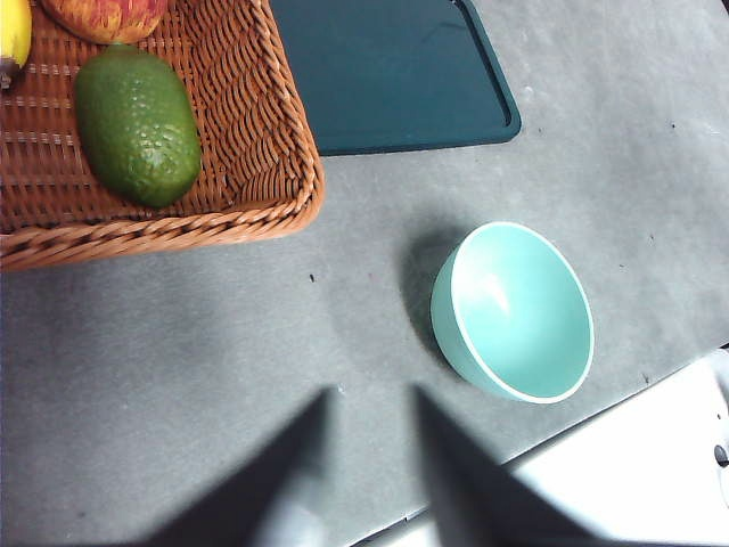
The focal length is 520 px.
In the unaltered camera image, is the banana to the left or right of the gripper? left
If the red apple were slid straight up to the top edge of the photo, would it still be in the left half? yes
